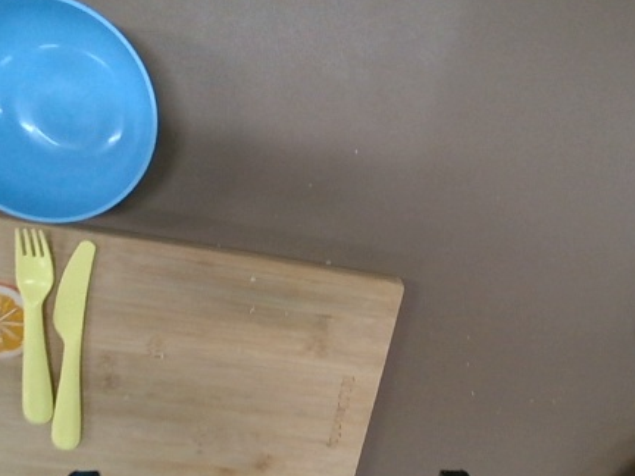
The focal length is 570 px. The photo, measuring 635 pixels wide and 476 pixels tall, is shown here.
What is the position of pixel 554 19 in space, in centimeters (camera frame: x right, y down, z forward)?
(16.6, -15.2, 40.8)

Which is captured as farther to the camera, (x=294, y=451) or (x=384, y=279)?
(x=294, y=451)

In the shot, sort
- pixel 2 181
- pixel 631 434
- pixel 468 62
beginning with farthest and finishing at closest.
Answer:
pixel 631 434 → pixel 468 62 → pixel 2 181

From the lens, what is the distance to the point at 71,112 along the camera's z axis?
1.227 feet

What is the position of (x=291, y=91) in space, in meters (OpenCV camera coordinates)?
(-0.018, -0.101, 0.401)

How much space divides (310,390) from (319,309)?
70 millimetres

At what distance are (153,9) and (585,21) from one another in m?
0.298

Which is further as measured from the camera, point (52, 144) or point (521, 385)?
point (521, 385)

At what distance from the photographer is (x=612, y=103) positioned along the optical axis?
42.9cm

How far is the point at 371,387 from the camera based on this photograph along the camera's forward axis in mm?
454

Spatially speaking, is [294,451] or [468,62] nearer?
[468,62]

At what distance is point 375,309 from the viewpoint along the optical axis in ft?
1.433

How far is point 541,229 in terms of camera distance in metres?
0.449

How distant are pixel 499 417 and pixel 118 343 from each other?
32.7 centimetres

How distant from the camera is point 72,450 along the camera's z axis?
1.457ft

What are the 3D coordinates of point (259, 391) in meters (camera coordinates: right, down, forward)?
(-0.046, 0.122, 0.446)

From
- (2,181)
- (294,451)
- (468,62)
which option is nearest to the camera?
(2,181)

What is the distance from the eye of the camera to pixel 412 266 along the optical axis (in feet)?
1.463

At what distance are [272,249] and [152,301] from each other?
97 millimetres

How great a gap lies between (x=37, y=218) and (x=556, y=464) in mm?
481

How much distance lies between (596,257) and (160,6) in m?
0.377

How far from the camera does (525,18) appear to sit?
15.95 inches

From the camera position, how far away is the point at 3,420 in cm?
43.0
